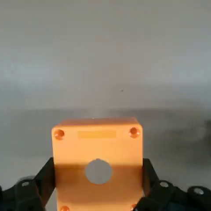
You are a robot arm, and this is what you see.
> What left-right and up-down translation of the end effector aligns it with the orange button box at (97, 145), leaving depth alone (inches)? Answer in JSON. Use signs: + is right and up.
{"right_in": 0, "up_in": 1}
